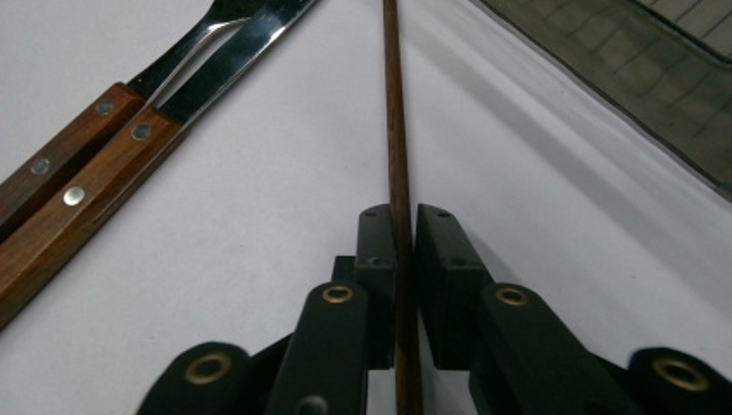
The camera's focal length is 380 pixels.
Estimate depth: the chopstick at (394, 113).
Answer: 126mm
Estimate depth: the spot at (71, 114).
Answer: 135mm
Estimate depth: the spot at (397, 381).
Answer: 82mm
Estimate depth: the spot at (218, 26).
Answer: 141mm
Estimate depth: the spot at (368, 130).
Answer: 126mm
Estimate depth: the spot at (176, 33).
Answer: 146mm
